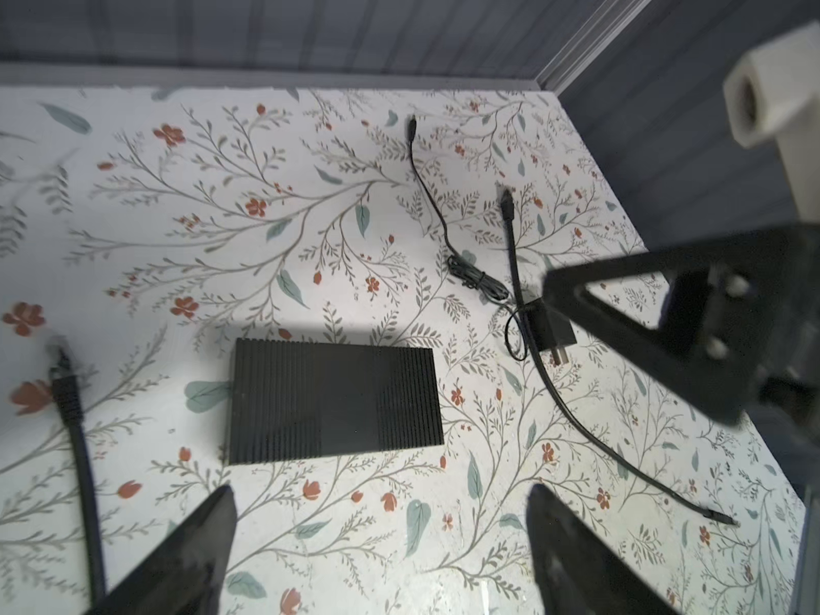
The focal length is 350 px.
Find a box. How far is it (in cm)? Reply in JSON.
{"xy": [333, 401], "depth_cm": 21.9}
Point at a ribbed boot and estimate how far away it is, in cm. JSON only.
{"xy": [68, 398], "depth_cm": 17.1}
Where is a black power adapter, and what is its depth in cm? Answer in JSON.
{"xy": [546, 329], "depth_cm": 34.6}
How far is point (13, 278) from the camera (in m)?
0.186
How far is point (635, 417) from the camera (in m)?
0.394
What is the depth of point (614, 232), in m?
0.520
